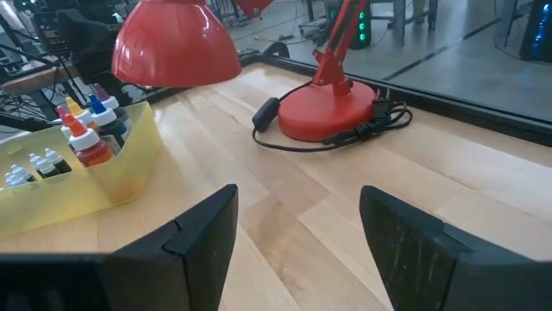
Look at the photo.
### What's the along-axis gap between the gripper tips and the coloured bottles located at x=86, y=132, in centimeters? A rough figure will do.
Approx. 21cm.

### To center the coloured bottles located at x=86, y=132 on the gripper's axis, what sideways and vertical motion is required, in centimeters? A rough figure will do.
Go 23cm to the left and 3cm down.

